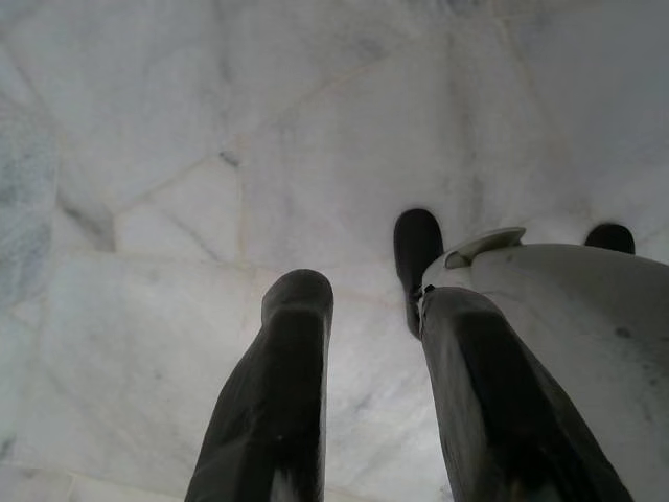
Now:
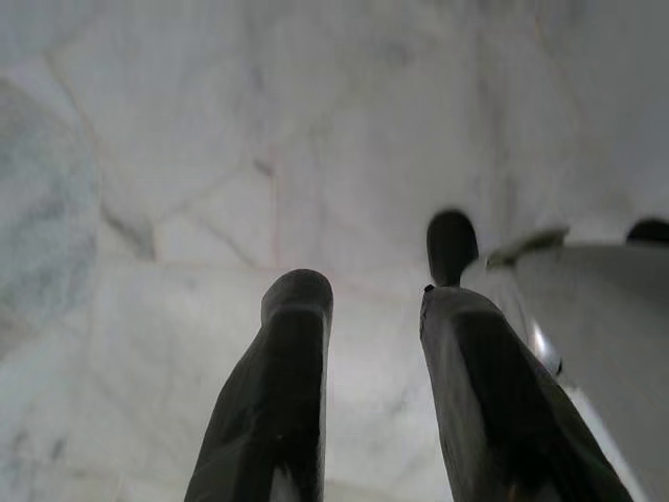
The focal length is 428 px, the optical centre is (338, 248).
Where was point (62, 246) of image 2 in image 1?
[13, 235]
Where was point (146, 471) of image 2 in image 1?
[102, 469]
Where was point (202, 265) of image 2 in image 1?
[164, 258]
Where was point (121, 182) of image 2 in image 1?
[79, 169]
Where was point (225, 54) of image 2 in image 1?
[192, 41]
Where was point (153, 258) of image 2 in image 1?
[112, 250]
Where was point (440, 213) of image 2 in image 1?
[407, 212]
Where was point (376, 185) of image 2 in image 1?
[345, 181]
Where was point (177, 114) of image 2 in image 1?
[140, 101]
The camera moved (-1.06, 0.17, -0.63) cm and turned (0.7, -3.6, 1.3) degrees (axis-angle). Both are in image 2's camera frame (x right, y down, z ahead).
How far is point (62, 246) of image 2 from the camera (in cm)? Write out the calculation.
In image 1: (13, 235)
Lens distortion: small
Corrected for the turn = (13, 235) rotated by (-0.7, 3.6, -1.3) degrees = (53, 247)
Parallax in x = 53 - 62 = -9 px, too small to triangulate
Estimated depth ≈ 71.8 cm
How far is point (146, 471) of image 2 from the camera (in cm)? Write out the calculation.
In image 1: (102, 469)
Lens distortion: small
Corrected for the turn = (102, 469) rotated by (-0.7, 3.6, -1.3) degrees = (140, 473)
Parallax in x = 140 - 146 = -6 px, too small to triangulate
Estimated depth ≈ 75.4 cm
